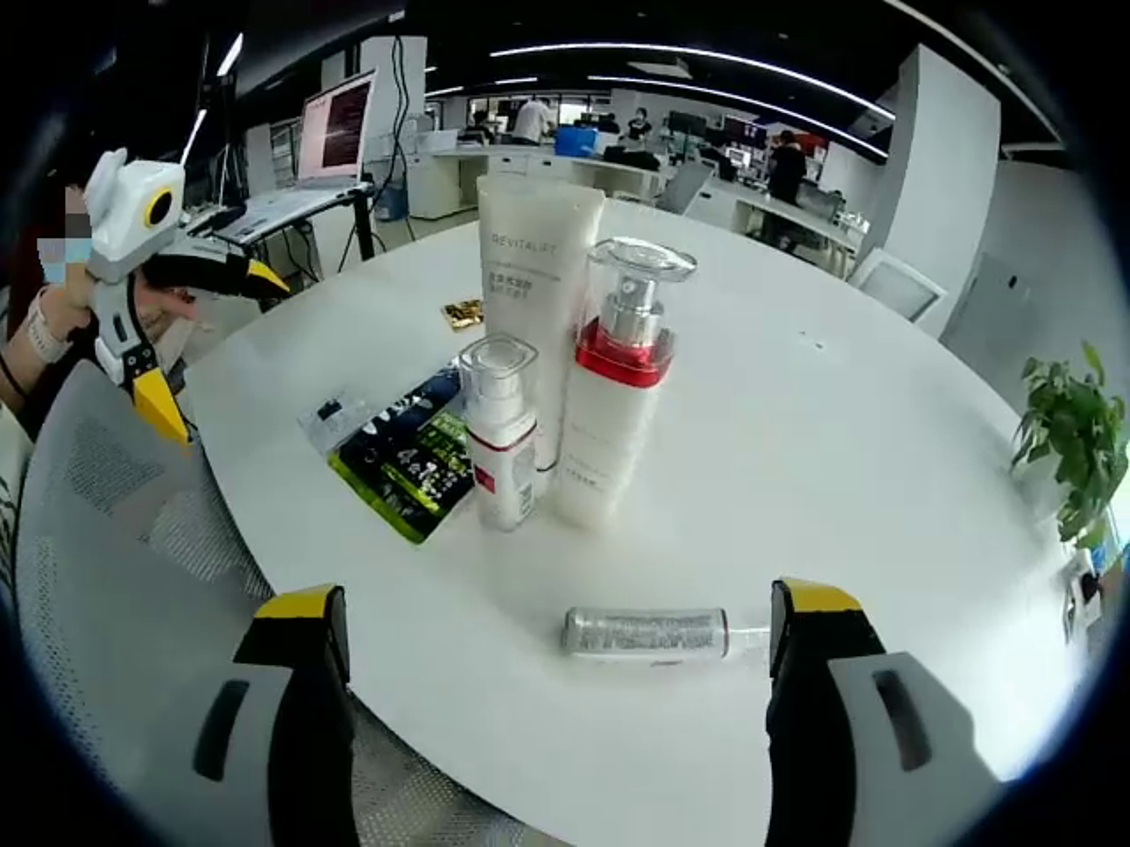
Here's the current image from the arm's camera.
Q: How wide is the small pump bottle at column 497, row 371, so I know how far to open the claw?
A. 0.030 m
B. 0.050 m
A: A
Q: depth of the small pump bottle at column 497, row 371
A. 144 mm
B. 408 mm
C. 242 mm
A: A
